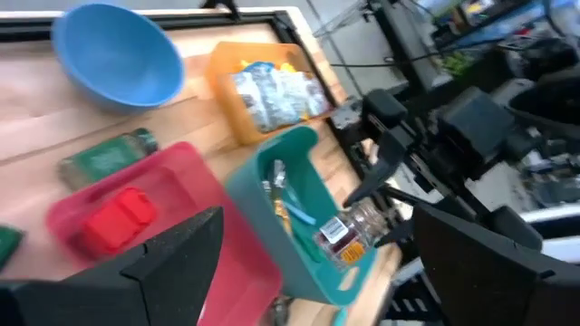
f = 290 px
**Question:** What's the distance from my viewpoint to the jar near (347, 235)?
**Answer:** Approximately 244 millimetres.

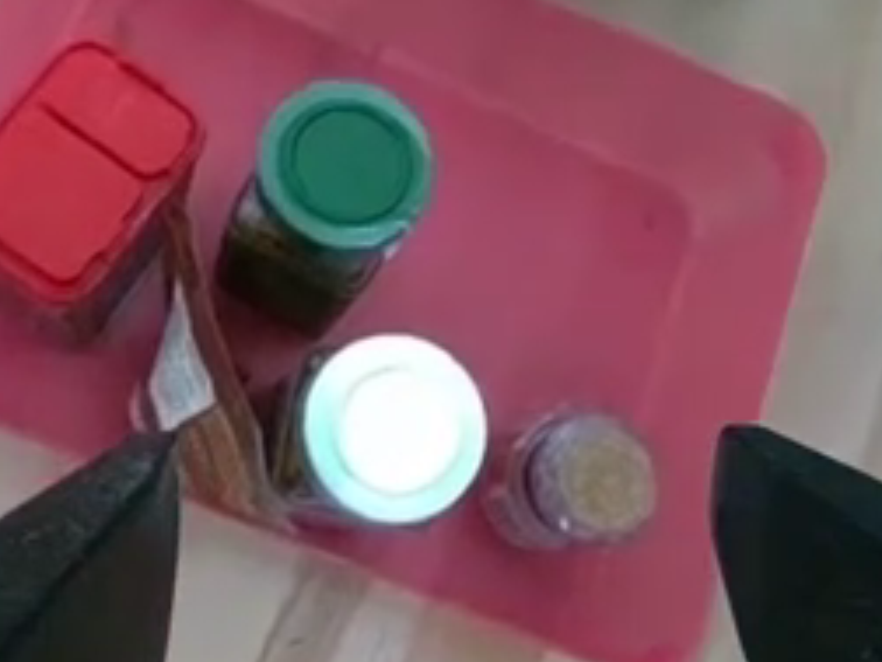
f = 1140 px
**Question:** What's the distance from my viewpoint to the small spice jar near (575, 492)?
**Answer:** Approximately 326 millimetres.

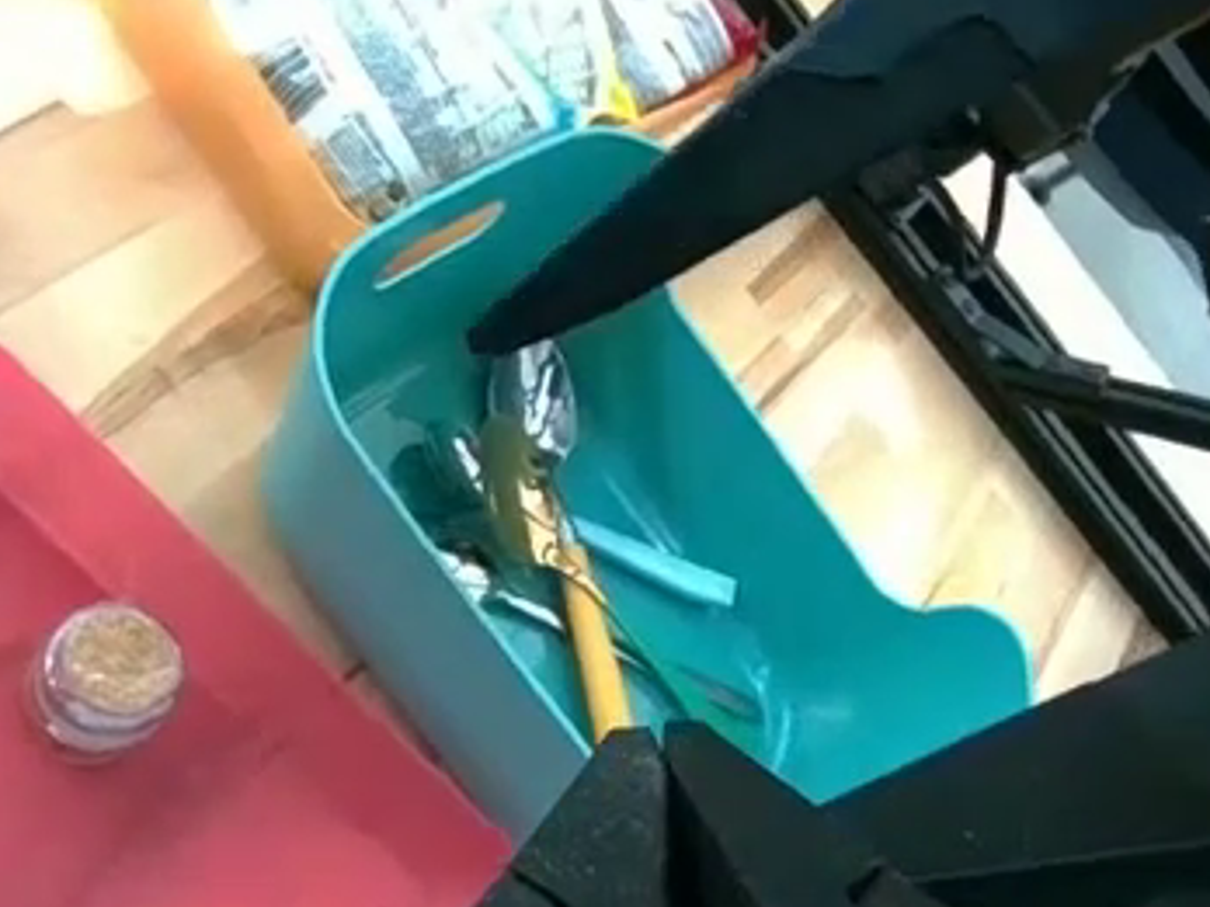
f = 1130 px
**Question:** What's the distance from my viewpoint to the pink bin?
**Answer:** Approximately 372 millimetres.

